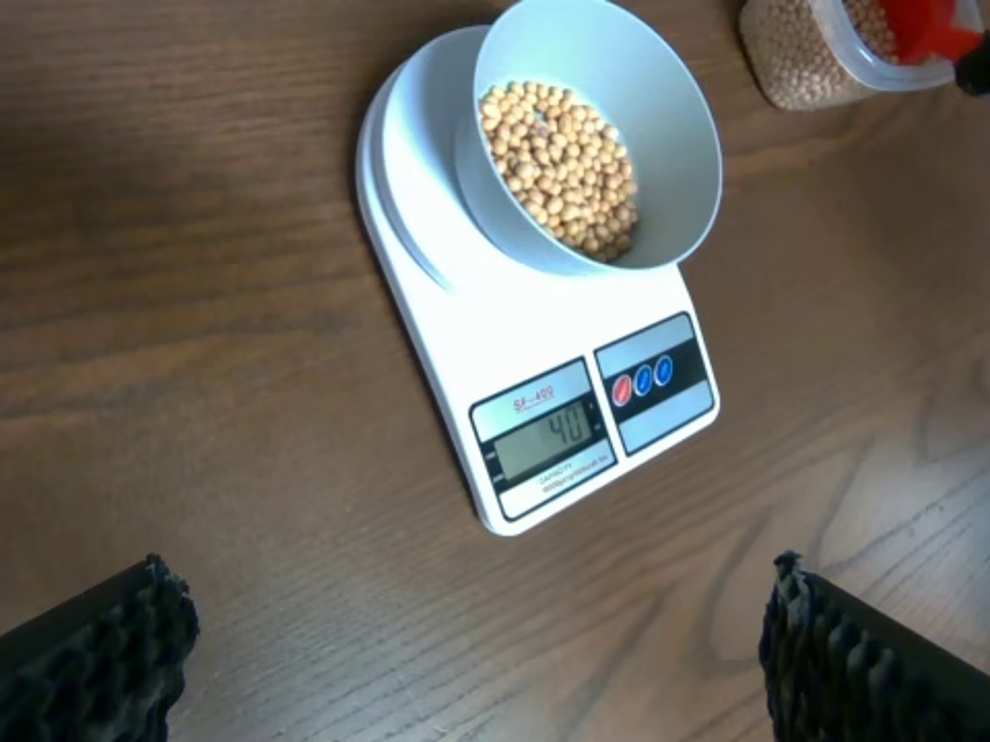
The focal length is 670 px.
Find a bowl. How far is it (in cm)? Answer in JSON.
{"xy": [572, 44], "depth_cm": 29.7}
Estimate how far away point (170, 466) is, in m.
0.256
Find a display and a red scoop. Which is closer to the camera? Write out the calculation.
Display: pixel (557, 431), depth ≈ 31.2 cm
Red scoop: pixel (939, 38), depth ≈ 43.5 cm
Compare the depths: 31.2 < 43.5
Closer: display
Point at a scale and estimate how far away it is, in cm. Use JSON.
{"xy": [568, 369], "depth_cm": 31.7}
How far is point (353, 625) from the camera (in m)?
0.275
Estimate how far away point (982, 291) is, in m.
0.531
